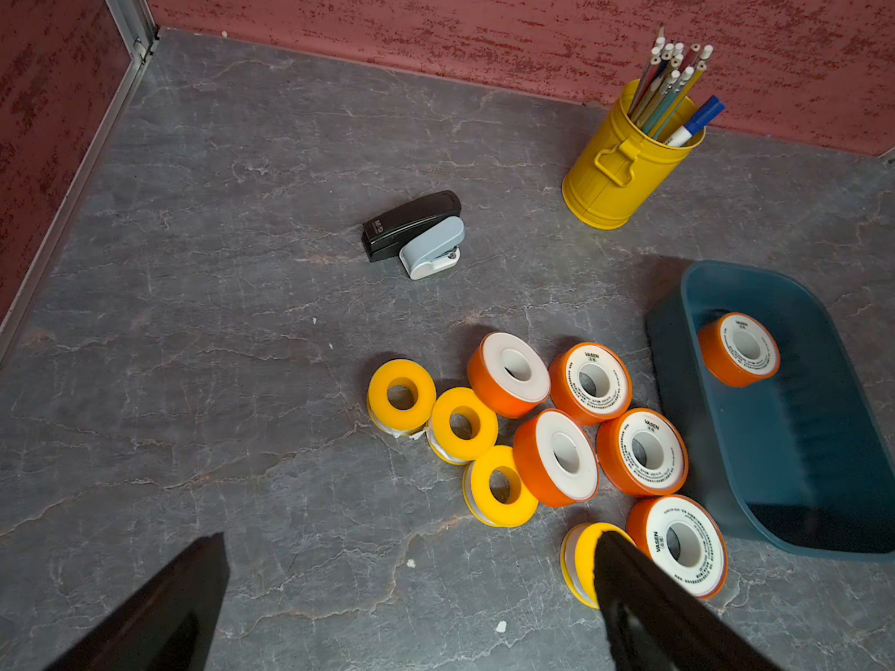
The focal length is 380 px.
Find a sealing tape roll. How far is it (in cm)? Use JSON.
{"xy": [673, 512], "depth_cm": 32.1}
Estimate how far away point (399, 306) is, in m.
0.382
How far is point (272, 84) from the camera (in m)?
0.476
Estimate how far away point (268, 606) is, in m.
0.271
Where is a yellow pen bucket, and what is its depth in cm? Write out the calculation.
Pixel: (624, 163)
Endpoints: (592, 138), (657, 186)
Apparent span = √((657 − 592)² + (186 − 138)²) = 81 px
Physical span ≈ 8.3 cm
Distance from the camera = focal length × physical span / apparent span = 380 × 8.3 / 81 = 38.9 cm
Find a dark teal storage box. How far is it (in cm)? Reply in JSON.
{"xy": [794, 477], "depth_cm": 37.1}
